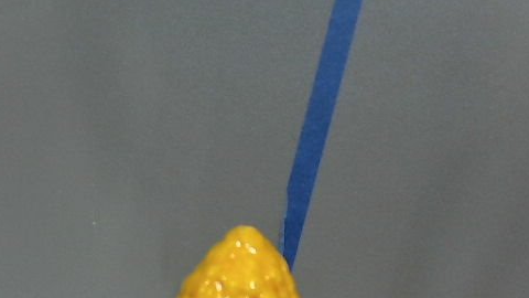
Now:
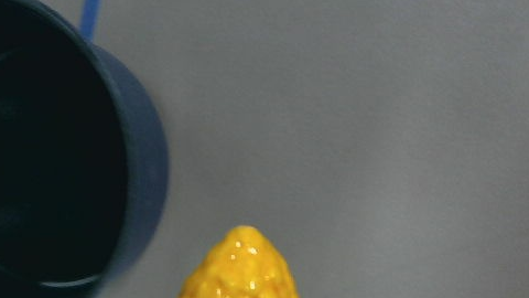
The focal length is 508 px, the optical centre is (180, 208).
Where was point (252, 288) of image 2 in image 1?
moved
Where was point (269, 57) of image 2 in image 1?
out of view
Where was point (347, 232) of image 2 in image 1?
out of view
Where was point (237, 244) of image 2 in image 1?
moved
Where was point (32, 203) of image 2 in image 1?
out of view
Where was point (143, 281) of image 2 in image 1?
out of view
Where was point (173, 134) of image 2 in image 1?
out of view
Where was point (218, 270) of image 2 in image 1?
moved
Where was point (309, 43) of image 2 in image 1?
out of view
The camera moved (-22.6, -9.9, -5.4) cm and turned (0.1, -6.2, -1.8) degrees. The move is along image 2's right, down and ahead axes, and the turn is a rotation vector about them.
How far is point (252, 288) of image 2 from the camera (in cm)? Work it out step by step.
Same point in image 1: it moved, so can't triangulate
Depth ~ 13.7 cm
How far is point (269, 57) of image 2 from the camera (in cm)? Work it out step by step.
Same point in image 1: out of view, so can't triangulate
Depth ~ 29.0 cm
